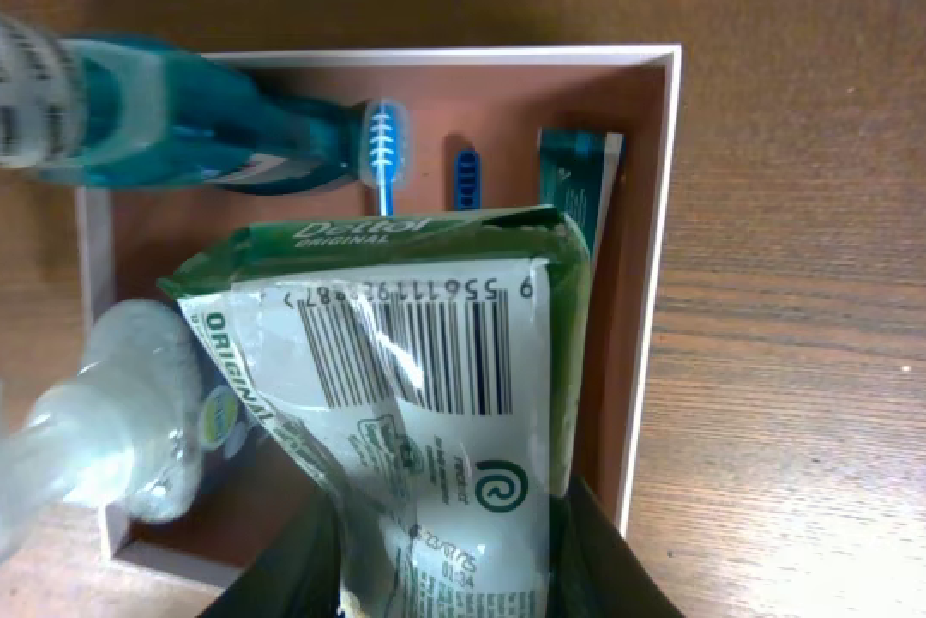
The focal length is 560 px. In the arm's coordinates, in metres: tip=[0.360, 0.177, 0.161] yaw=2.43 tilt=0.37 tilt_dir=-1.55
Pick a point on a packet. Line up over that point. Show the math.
Packet: pixel (388, 328)
Going straight down, the gripper lands at: (414, 511)
Offset right in the picture ≈ 0.003 m
Offset up in the picture ≈ 0.037 m
Picture right, in the arm's axes = (cos(yaw), sin(yaw)) = (cos(2.43), sin(2.43)) = (-0.757, 0.653)
Picture up, in the arm's axes = (-sin(yaw), cos(yaw)) = (-0.653, -0.757)
Move = offset right × picture right + offset up × picture up = 0.003 × (-0.757, 0.653) + 0.037 × (-0.653, -0.757) = (-0.026, -0.026) m
Goal = tip + move = (0.360, 0.177) + (-0.026, -0.026) = (0.334, 0.151) m
Distance to move = √((-0.026)² + (-0.026)²) = 0.037 m
Lined up before moving (within 0.02 m)? 0.037 ≥ 0.02, so no
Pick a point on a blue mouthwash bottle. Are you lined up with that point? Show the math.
Blue mouthwash bottle: pixel (105, 110)
Going straight down, the gripper lands at: (414, 511)
Offset right in the picture ≈ -0.087 m
Offset up in the picture ≈ 0.075 m
Picture right, in the arm's axes = (cos(yaw), sin(yaw)) = (cos(2.43), sin(2.43)) = (-0.757, 0.653)
Picture up, in the arm's axes = (-sin(yaw), cos(yaw)) = (-0.653, -0.757)
Move = offset right × picture right + offset up × picture up = -0.087 × (-0.757, 0.653) + 0.075 × (-0.653, -0.757) = (0.017, -0.114) m
Goal = tip + move = (0.360, 0.177) + (0.017, -0.114) = (0.377, 0.063) m
Distance to move = √(0.017² + (-0.114)²) = 0.115 m
Lined up (within 0.02 m)? 0.115 ≥ 0.02, so no
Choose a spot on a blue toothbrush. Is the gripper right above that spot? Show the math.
Blue toothbrush: pixel (383, 162)
Going straight down, the gripper lands at: (414, 511)
Offset right in the picture ≈ -0.054 m
Offset up in the picture ≈ 0.073 m
Picture right, in the arm's axes = (cos(yaw), sin(yaw)) = (cos(2.43), sin(2.43)) = (-0.757, 0.653)
Picture up, in the arm's axes = (-sin(yaw), cos(yaw)) = (-0.653, -0.757)
Move = offset right × picture right + offset up × picture up = -0.054 × (-0.757, 0.653) + 0.073 × (-0.653, -0.757) = (-0.007, -0.091) m
Goal = tip + move = (0.360, 0.177) + (-0.007, -0.091) = (0.353, 0.086) m
Distance to move = √((-0.007)² + (-0.091)²) = 0.091 m
Lined up (within 0.02 m)? 0.091 ≥ 0.02, so no
